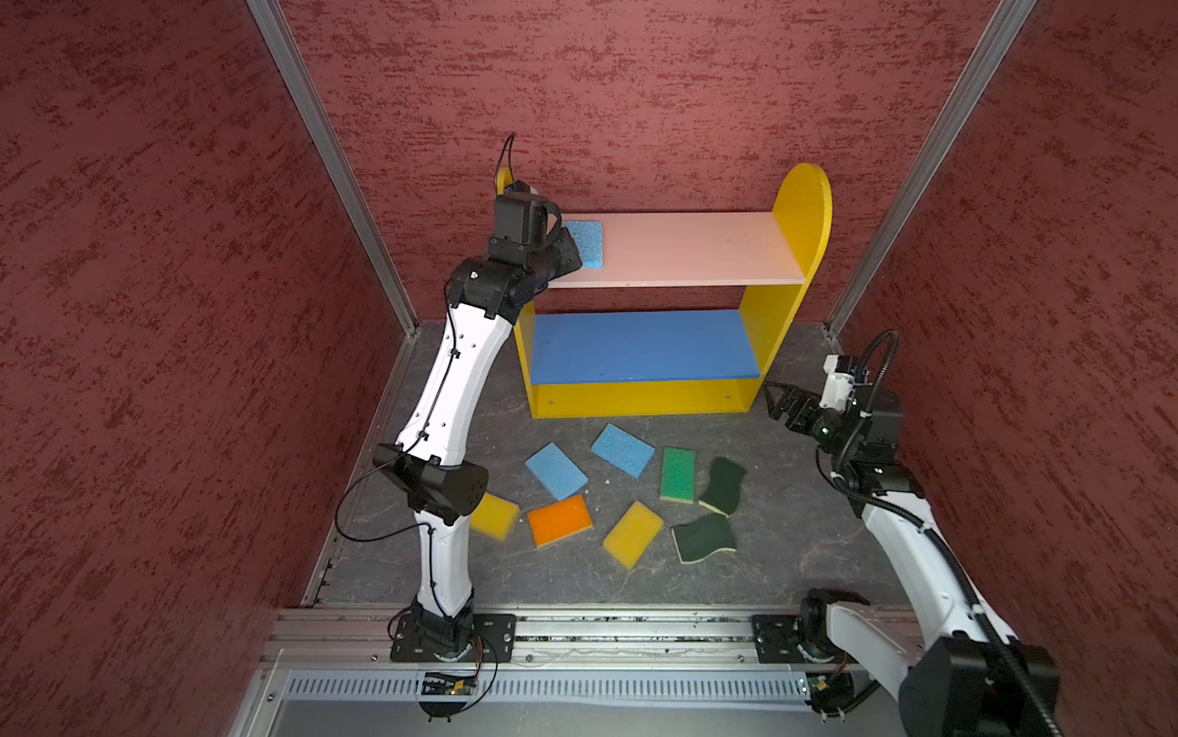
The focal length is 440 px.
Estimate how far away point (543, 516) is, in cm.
88.2
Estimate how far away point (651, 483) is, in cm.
94.2
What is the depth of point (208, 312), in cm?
63.5
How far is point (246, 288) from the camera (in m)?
0.702
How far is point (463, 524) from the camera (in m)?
0.595
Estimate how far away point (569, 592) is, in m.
0.811
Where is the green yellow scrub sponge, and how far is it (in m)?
(678, 473), 0.939 m
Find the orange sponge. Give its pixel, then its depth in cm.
(560, 520), 87.7 cm
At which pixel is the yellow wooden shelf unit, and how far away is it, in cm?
(654, 308), 123.6 cm
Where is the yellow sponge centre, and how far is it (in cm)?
(635, 534), 86.4 cm
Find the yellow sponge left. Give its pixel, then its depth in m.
(495, 517), 0.877 m
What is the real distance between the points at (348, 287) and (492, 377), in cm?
37.6
